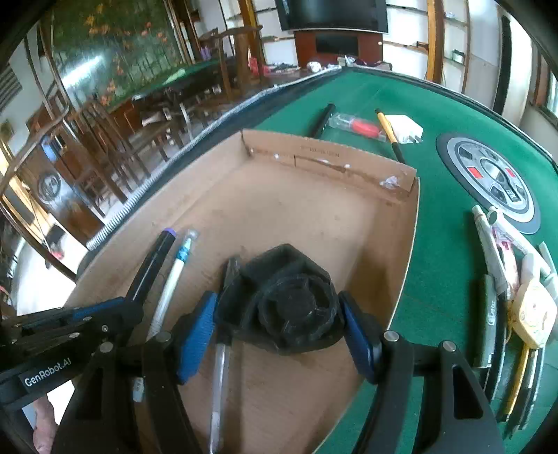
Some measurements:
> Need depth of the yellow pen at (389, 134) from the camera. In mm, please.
224 millimetres
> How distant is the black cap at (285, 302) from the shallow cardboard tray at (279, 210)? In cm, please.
10.2 centimetres
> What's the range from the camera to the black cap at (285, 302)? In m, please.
0.100 metres
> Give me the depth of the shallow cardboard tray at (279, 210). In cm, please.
18.6 centimetres
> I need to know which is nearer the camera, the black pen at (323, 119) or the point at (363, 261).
the point at (363, 261)
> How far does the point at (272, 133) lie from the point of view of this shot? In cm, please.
20.2 centimetres
